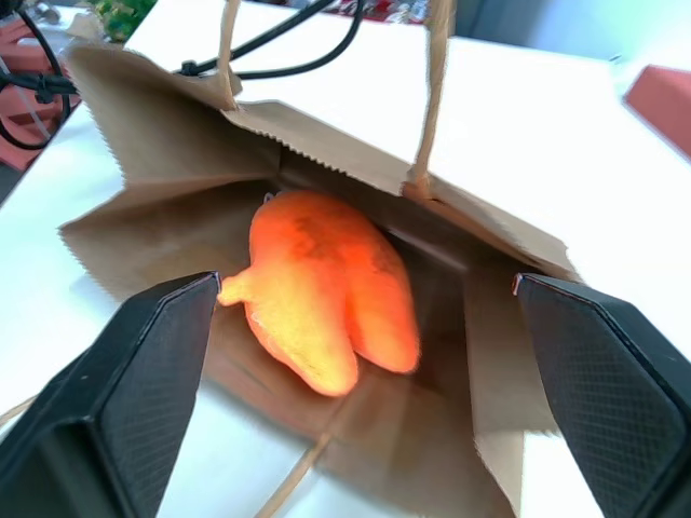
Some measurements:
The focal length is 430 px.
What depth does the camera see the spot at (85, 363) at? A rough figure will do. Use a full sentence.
The z-distance from the camera to the spot at (85, 363) is 6cm.

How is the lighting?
The scene is brightly lit, with the white surface looking washed out in places.

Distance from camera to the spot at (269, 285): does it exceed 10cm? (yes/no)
Yes

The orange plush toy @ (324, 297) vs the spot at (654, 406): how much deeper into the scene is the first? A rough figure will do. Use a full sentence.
The depth of the orange plush toy @ (324, 297) minus the depth of the spot at (654, 406) comes out to 13cm.

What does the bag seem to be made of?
Brown paper

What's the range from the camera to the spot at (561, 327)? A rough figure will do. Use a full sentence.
The spot at (561, 327) is at a depth of 8cm.

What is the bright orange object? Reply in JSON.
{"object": "plush toy"}

